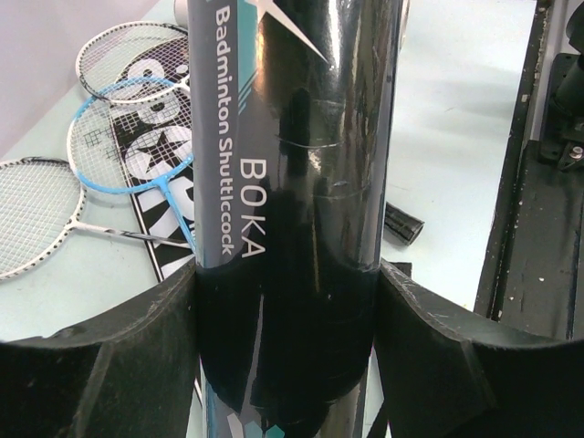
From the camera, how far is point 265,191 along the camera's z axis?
94 mm

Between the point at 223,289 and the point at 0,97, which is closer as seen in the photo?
the point at 223,289

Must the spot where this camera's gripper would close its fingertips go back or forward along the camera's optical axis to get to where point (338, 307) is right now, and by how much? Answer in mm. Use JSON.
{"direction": "back", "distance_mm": 45}

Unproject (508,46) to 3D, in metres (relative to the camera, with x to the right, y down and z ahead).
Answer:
(0.322, -0.265, 0.533)

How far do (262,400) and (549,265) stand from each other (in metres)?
0.366

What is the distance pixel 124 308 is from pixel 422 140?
0.447 metres

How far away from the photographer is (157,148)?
0.498 metres

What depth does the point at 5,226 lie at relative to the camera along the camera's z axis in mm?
478

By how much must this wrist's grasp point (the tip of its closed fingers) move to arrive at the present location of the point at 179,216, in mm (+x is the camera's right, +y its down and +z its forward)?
(-137, -24, 277)

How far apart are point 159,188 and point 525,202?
440mm

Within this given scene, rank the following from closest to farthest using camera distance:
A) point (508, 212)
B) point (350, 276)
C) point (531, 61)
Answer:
point (350, 276) → point (508, 212) → point (531, 61)

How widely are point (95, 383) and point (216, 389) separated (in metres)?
0.066

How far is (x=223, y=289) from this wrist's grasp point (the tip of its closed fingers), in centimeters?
4.7

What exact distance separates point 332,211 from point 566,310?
1.160 feet

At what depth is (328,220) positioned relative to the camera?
0.097 m

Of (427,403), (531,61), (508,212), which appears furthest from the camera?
(531,61)

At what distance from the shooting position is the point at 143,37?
64.6 centimetres

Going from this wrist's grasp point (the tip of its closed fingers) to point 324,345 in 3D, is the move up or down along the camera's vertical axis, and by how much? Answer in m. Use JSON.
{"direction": "down", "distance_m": 0.019}

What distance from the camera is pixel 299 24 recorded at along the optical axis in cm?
8.4

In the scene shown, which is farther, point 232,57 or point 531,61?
point 531,61

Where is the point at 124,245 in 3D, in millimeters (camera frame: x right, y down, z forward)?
(-210, 29, 436)

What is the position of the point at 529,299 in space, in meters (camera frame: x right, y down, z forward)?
(0.229, 0.076, 0.345)

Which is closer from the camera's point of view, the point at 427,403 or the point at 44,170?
the point at 427,403

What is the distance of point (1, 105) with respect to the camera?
1.787ft

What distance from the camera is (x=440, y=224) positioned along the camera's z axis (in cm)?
40.1

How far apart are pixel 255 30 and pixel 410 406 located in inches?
4.05

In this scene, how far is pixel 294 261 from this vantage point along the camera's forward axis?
98 mm
